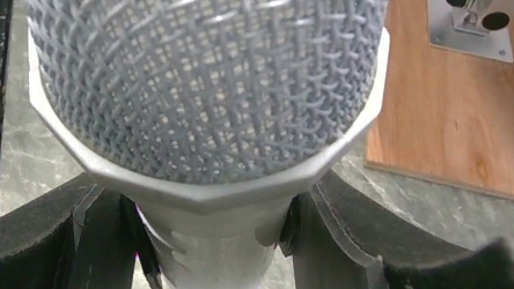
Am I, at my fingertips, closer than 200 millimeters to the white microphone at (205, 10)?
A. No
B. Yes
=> B.
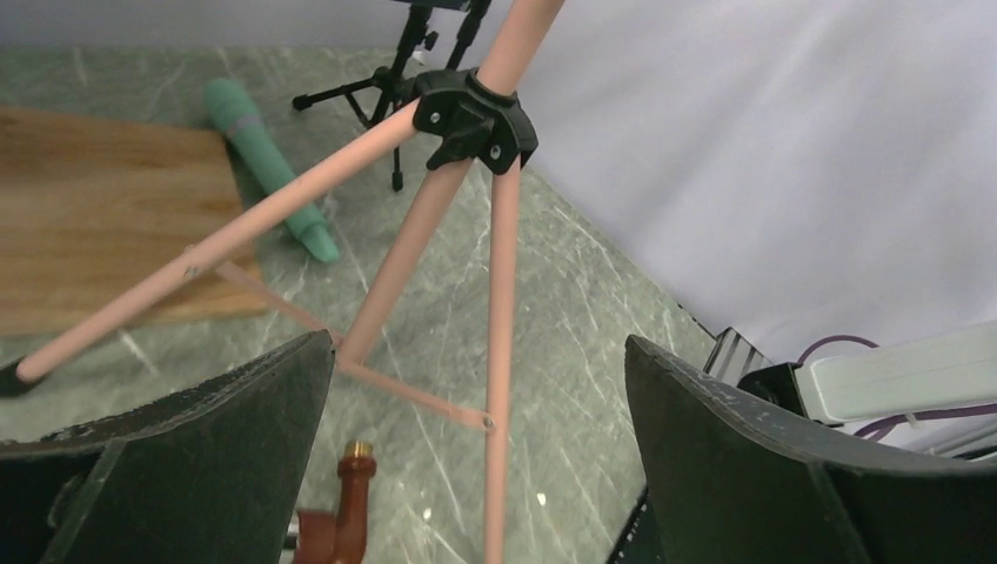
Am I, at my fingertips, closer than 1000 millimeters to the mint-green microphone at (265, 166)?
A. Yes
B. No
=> A.
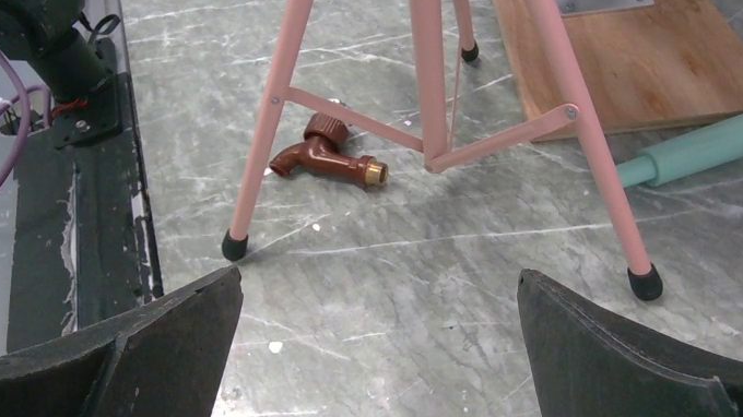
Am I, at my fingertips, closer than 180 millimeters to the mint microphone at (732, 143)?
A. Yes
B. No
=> B.
